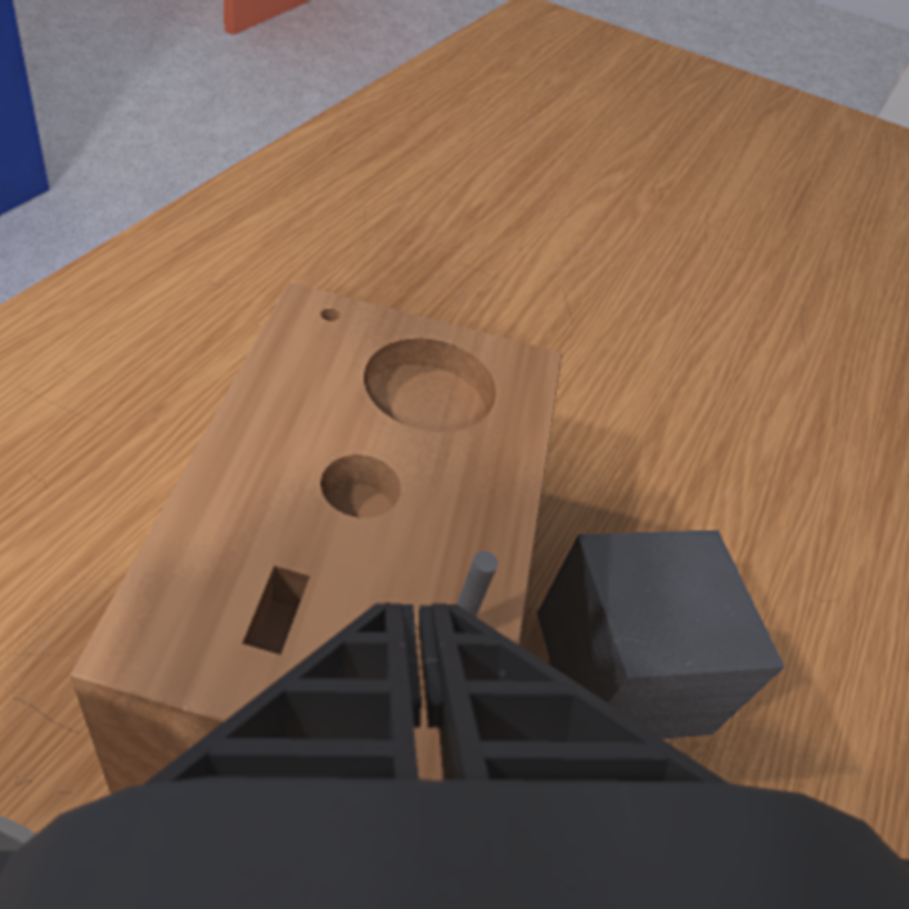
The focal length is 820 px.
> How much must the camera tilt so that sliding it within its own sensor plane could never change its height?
about 43°
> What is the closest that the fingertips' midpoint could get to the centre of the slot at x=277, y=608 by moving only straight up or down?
about 3.7 centimeters
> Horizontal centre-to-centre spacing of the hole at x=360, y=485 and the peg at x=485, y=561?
about 5.0 centimeters
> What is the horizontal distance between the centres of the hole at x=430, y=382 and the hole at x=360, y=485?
about 4.8 centimeters
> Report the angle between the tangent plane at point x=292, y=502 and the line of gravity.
about 90°
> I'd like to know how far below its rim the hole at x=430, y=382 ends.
about 1.2 centimeters
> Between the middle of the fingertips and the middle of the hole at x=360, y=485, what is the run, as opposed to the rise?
about 6.6 centimeters
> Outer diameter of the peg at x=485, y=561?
about 0.5 centimeters
